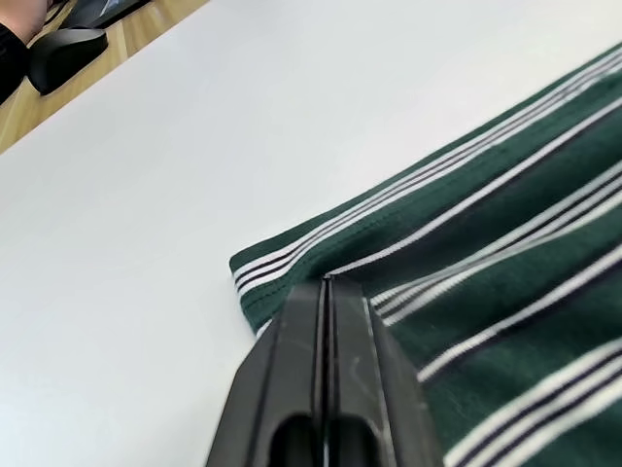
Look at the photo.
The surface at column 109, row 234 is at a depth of 0.171 meters.
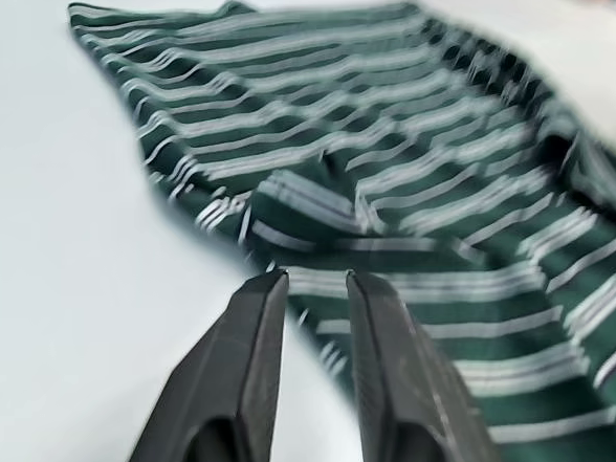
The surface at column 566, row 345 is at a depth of 0.138 meters.
